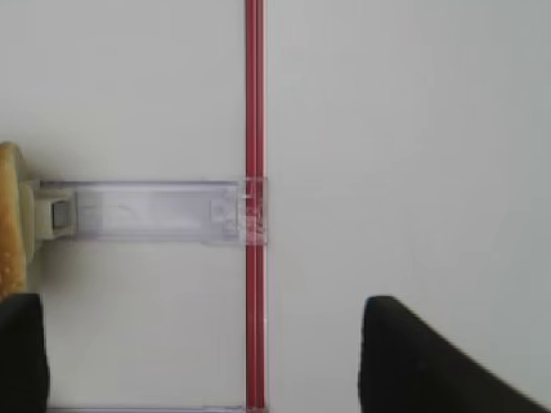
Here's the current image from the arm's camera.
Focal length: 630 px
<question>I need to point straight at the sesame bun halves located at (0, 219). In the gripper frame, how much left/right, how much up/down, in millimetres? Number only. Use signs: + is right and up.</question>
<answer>-88, -47</answer>
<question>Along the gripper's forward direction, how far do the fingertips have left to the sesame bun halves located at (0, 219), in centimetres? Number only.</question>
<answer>15.0</answer>
